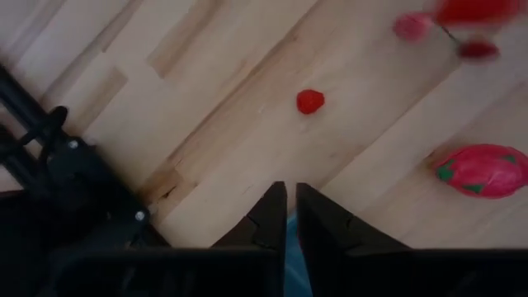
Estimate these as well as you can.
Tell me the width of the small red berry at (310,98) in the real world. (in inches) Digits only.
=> 1.0
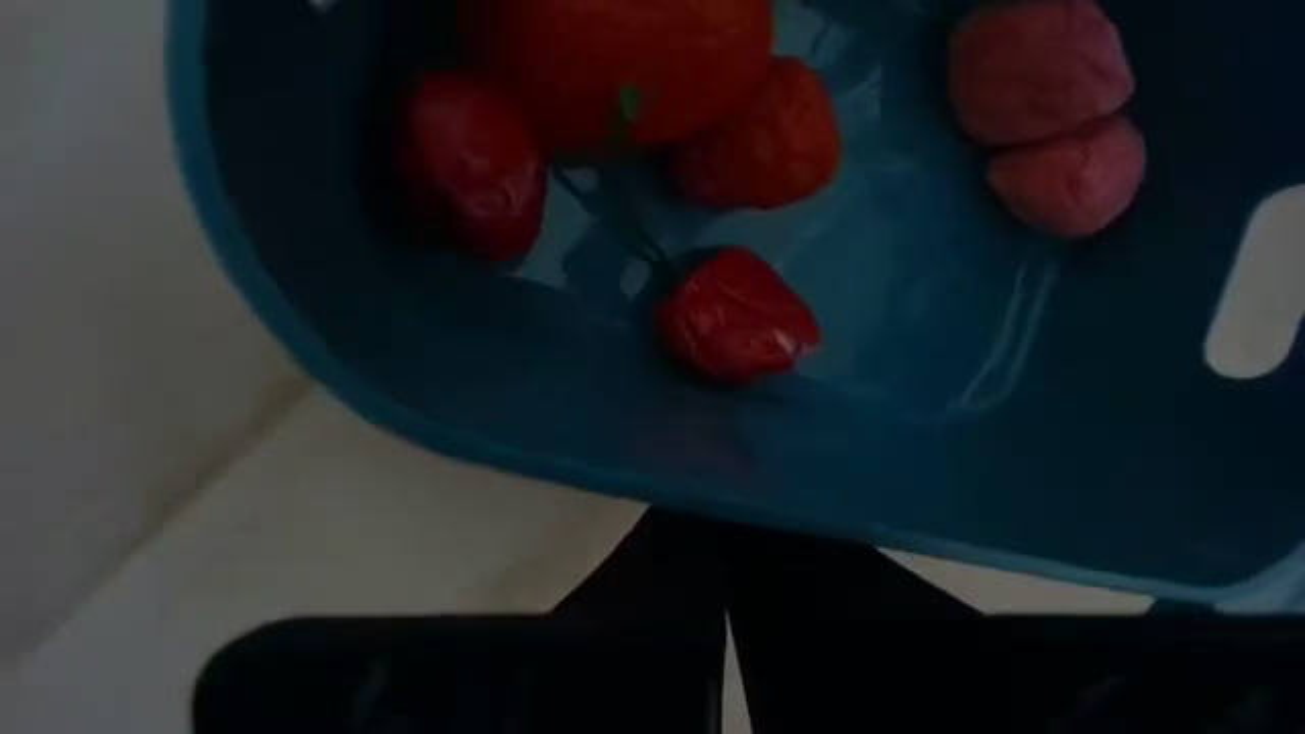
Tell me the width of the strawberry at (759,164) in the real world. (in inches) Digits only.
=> 0.7
